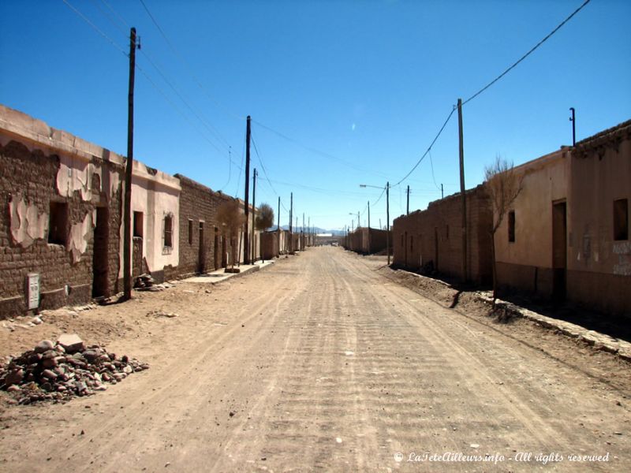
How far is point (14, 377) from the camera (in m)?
5.62
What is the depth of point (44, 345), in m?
6.03
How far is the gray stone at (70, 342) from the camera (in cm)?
645.7
